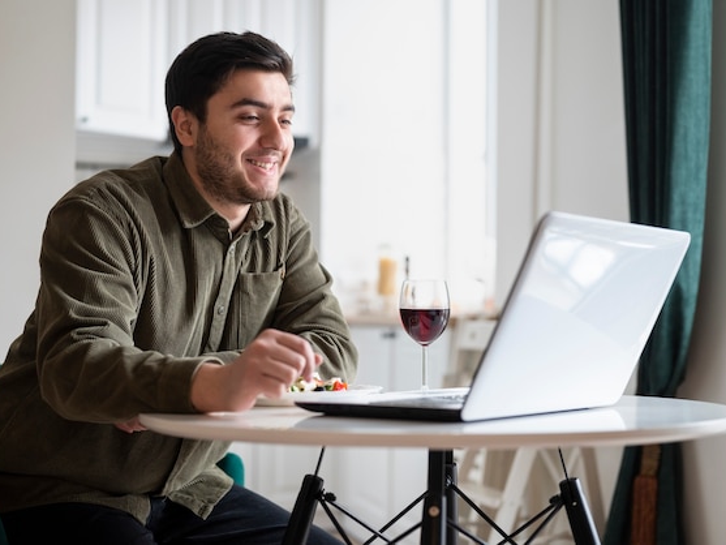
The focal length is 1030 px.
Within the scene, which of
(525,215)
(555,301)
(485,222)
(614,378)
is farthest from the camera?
(485,222)

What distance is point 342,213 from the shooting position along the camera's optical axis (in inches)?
191

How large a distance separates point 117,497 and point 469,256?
319 cm

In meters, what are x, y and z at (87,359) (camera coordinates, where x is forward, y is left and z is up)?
(1.32, 0.35, -0.11)

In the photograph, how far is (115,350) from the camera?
52.2 inches

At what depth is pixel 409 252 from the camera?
16.0ft

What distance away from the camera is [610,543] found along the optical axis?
8.92ft

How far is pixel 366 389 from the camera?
1560mm

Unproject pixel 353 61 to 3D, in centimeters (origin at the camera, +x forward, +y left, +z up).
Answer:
(480, 4, 98)

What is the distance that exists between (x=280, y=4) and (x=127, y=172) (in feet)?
10.6

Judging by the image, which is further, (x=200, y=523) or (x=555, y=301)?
(x=200, y=523)

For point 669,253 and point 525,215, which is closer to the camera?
point 669,253

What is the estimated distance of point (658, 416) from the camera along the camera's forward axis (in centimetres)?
129

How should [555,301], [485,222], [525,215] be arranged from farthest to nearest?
[485,222] → [525,215] → [555,301]

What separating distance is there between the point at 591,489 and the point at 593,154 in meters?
1.01

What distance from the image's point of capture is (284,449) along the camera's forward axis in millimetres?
4589

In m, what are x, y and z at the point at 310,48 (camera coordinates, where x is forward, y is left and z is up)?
(4.86, 0.25, 1.06)

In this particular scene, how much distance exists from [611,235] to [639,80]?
5.37 ft

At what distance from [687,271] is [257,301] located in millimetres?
1249

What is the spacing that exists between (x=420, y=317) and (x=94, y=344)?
47cm

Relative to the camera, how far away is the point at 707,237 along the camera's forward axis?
2612 millimetres

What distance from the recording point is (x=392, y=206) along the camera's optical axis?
4882 millimetres

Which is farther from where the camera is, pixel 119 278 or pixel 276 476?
pixel 276 476
